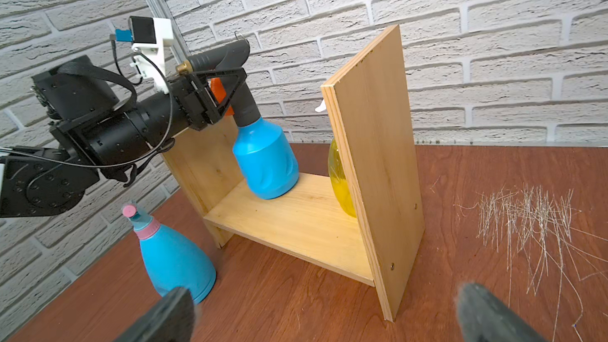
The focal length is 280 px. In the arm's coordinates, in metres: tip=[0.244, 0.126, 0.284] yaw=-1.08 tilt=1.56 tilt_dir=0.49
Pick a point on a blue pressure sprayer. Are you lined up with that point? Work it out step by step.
Blue pressure sprayer: at (265, 165)
Spot straight below the gripper: below the picture
Gap right in the picture ~ -0.148 m
Gap up in the picture ~ 0.334 m
Picture right, in the arm's axes = (cos(yaw), sin(yaw)) = (cos(-1.08), sin(-1.08)) = (0.471, -0.882)
Picture up, in the arm's axes = (-sin(yaw), cos(yaw)) = (0.882, 0.471)
Move = gap right * picture right + gap up * picture up = -0.148 * (0.471, -0.882) + 0.334 * (0.882, 0.471) = (0.225, 0.288) m
Goal = tip + move = (0.244, 0.126) + (0.225, 0.288) = (0.469, 0.414) m
Distance to move = sqrt(0.225**2 + 0.288**2) = 0.365 m
Lined up (within 0.02 m)? 0.365 >= 0.02, so no
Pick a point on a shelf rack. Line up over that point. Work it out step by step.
Shelf rack: at (289, 229)
Spot straight below the gripper: below the picture
Gap right in the picture ~ -0.124 m
Gap up in the picture ~ 0.266 m
Picture right, in the arm's axes = (cos(yaw), sin(yaw)) = (cos(-1.08), sin(-1.08)) = (0.471, -0.882)
Picture up, in the arm's axes = (-sin(yaw), cos(yaw)) = (0.882, 0.471)
Move = gap right * picture right + gap up * picture up = -0.124 * (0.471, -0.882) + 0.266 * (0.882, 0.471) = (0.176, 0.235) m
Goal = tip + move = (0.244, 0.126) + (0.176, 0.235) = (0.420, 0.361) m
Distance to move = sqrt(0.176**2 + 0.235**2) = 0.294 m
Lined up before the move (within 0.02 m)? 0.294 >= 0.02, so no
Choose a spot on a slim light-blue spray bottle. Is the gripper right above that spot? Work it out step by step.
Slim light-blue spray bottle: at (173, 260)
Spot straight below the gripper: below the picture
Gap right in the picture ~ -0.302 m
Gap up in the picture ~ 0.242 m
Picture right, in the arm's axes = (cos(yaw), sin(yaw)) = (cos(-1.08), sin(-1.08)) = (0.471, -0.882)
Picture up, in the arm's axes = (-sin(yaw), cos(yaw)) = (0.882, 0.471)
Move = gap right * picture right + gap up * picture up = -0.302 * (0.471, -0.882) + 0.242 * (0.882, 0.471) = (0.071, 0.380) m
Goal = tip + move = (0.244, 0.126) + (0.071, 0.380) = (0.315, 0.506) m
Distance to move = sqrt(0.071**2 + 0.380**2) = 0.387 m
Lined up (within 0.02 m)? 0.387 >= 0.02, so no
